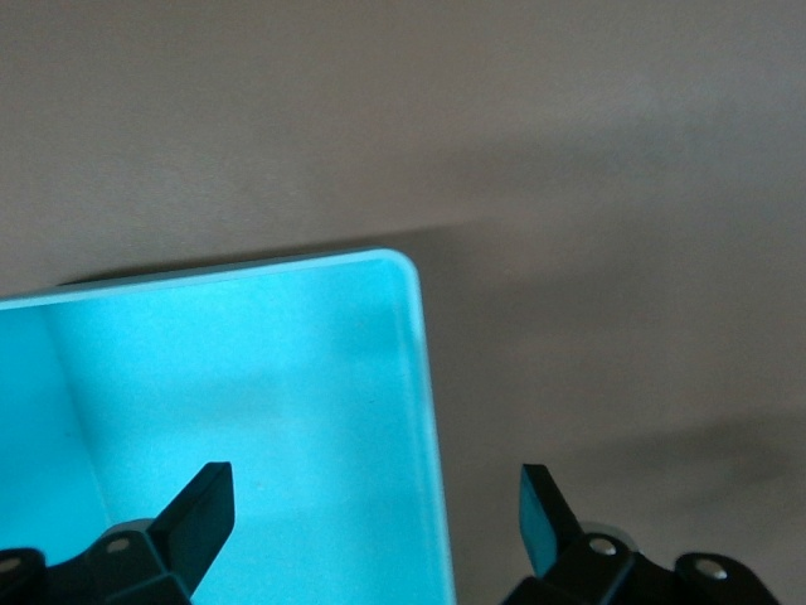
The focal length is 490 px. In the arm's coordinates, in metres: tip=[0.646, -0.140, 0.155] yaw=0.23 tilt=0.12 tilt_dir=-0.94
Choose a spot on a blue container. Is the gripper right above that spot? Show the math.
Blue container: pixel (283, 371)
Going straight down, the gripper lands at: (379, 356)
Offset right in the picture ~ -0.062 m
Offset up in the picture ~ -0.008 m
Picture right, in the arm's axes = (cos(yaw), sin(yaw)) = (cos(0.23), sin(0.23)) = (0.974, 0.228)
Picture up, in the arm's axes = (-sin(yaw), cos(yaw)) = (-0.228, 0.974)
Move = offset right * picture right + offset up * picture up = -0.062 * (0.974, 0.228) + (-0.008) * (-0.228, 0.974) = (-0.059, -0.022) m
Goal = tip + move = (0.646, -0.140) + (-0.059, -0.022) = (0.587, -0.162) m
Distance to move = sqrt((-0.059)**2 + (-0.022)**2) = 0.063 m
Lined up (within 0.02 m)? 0.063 >= 0.02, so no
